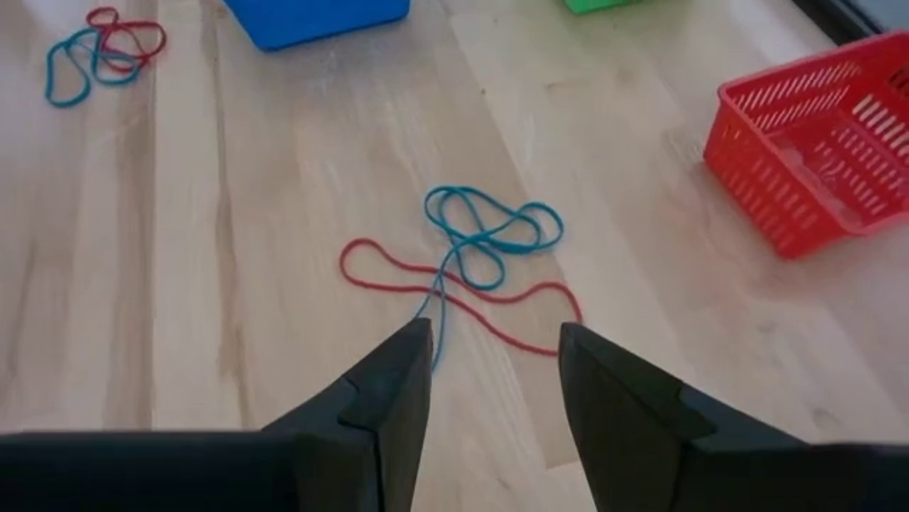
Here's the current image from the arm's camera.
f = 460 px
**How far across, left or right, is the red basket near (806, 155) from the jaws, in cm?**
About 23.3 cm right, I think.

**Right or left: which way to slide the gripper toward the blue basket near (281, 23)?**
For the blue basket near (281, 23), it's left.

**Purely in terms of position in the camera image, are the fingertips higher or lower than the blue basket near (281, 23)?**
The fingertips are lower in the camera image.

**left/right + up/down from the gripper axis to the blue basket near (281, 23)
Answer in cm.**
It's 14.3 cm left and 10.0 cm up.

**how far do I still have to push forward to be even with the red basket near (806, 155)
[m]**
0.228 m or so.

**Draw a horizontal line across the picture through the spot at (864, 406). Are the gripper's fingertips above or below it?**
The gripper's fingertips appear above the spot at (864, 406) in the picture.

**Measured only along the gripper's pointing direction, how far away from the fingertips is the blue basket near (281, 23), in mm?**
About 287 mm.

